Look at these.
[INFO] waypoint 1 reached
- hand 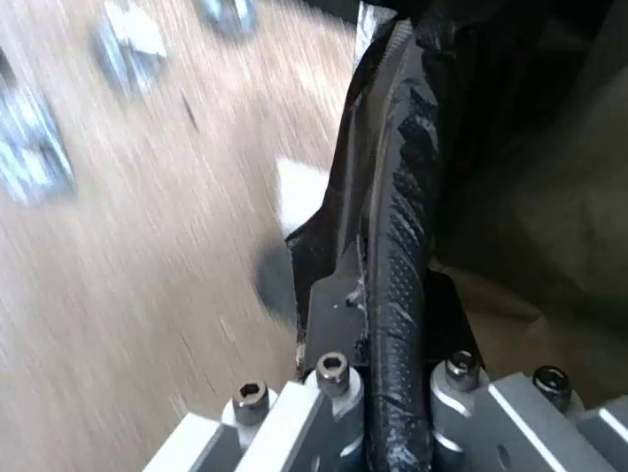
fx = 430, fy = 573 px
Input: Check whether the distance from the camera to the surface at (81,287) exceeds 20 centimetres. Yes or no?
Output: Yes
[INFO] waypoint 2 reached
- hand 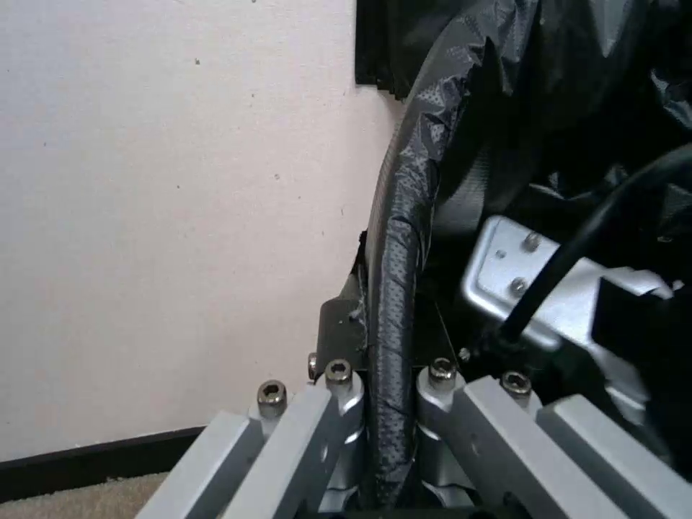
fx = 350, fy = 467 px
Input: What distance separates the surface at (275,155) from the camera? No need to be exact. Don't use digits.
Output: Forty centimetres
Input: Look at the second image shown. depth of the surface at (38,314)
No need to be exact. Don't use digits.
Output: Forty-two centimetres
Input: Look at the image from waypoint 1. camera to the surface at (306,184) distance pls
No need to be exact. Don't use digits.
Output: Forty-three centimetres
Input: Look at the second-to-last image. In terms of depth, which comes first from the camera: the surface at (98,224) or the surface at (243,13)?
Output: The surface at (98,224)
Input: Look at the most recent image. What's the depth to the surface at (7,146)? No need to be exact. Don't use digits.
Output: Thirty-five centimetres
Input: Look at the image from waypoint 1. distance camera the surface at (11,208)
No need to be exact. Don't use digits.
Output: Thirty-three centimetres
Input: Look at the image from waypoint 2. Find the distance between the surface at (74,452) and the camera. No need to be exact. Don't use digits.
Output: Forty-nine centimetres
